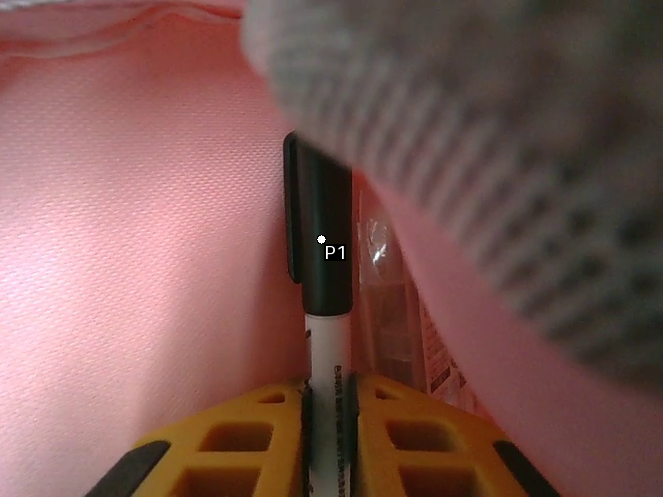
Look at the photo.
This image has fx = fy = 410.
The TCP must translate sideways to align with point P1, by 0.2 cm left.
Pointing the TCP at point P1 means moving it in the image up.
